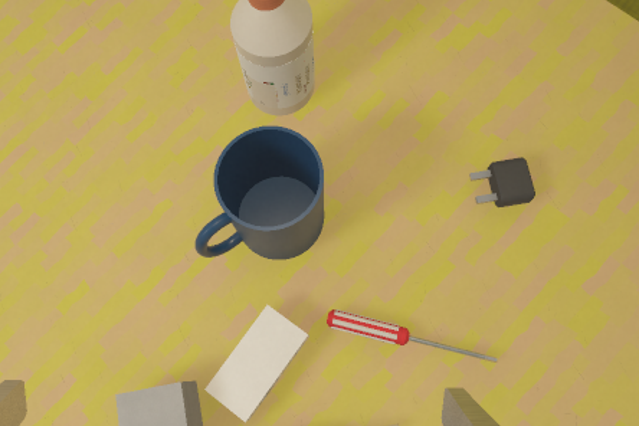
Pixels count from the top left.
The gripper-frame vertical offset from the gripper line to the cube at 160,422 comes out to 17 cm down.
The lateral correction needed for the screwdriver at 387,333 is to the right.
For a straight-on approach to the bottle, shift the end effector 1 cm to the right and 11 cm up.
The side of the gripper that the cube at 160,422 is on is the left.
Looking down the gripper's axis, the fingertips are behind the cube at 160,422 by 26 cm.
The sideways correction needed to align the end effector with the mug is 1 cm to the right.
